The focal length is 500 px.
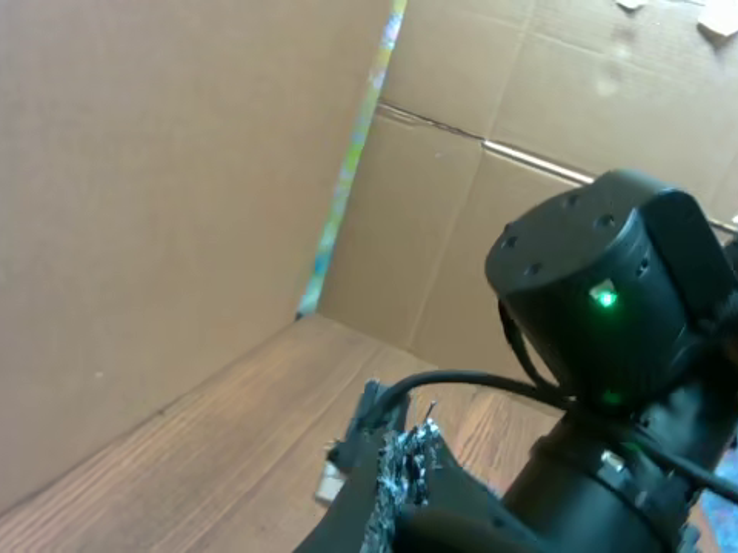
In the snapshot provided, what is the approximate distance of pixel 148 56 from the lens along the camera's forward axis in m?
0.450

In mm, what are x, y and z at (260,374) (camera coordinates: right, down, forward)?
(-171, 156, 816)

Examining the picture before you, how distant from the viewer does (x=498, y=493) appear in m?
0.700

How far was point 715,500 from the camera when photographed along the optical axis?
2.802ft

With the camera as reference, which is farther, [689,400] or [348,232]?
[348,232]

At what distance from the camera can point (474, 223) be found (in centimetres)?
91.3

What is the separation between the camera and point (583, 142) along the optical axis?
81.1cm

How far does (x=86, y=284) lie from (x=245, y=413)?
30.9 cm

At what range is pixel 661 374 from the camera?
0.164 m

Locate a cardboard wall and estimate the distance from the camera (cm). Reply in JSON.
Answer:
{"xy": [152, 183], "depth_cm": 51.6}

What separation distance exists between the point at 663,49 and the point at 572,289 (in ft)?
2.604

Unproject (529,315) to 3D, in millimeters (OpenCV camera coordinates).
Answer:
(54, 13, 164)

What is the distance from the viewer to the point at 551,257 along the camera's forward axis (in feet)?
0.526

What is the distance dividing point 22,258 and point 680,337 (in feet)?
1.514

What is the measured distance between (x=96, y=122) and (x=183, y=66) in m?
0.105

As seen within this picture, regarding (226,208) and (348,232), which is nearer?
(226,208)

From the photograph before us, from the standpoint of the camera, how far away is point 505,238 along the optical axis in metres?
0.190

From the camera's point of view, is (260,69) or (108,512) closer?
(108,512)
